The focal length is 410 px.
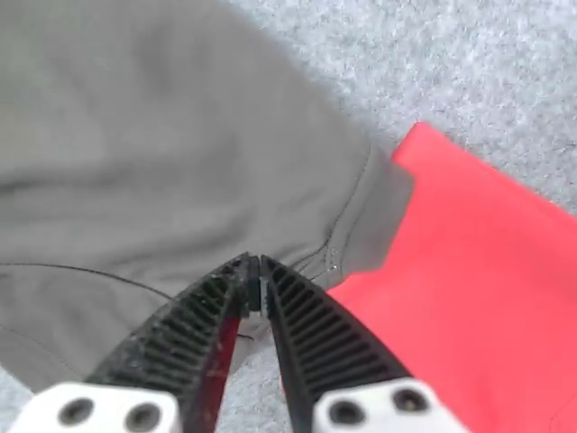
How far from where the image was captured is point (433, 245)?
0.195m

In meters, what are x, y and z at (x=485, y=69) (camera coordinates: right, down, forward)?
(0.089, -0.063, 0.182)

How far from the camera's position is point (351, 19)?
0.172 metres

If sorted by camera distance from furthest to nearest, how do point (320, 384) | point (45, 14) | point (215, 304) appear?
point (45, 14), point (215, 304), point (320, 384)

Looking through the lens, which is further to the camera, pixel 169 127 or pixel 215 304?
pixel 169 127

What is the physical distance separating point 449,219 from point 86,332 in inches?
7.44

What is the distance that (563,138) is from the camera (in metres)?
0.193

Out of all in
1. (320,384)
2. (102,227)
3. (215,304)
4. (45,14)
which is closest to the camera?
(320,384)

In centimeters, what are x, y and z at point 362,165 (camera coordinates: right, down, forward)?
(3.7, -2.2, 19.2)

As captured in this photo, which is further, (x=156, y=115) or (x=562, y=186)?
(x=562, y=186)

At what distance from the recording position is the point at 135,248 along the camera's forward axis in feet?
0.652

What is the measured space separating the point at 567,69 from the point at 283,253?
0.154 metres

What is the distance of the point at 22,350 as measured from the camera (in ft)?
0.700

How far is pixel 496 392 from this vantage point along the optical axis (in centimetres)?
21.1

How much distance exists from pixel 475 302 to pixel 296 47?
0.484 feet

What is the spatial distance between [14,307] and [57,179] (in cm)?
7.2

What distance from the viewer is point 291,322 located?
104 mm

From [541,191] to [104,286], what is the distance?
0.722 feet

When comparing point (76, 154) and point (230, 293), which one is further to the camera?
point (76, 154)

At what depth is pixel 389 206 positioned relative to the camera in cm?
19.0

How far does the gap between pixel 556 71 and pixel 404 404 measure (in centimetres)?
17.6

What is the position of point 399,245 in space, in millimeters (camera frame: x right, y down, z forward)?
(55, 16, 196)

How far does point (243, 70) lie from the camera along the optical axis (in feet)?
0.577
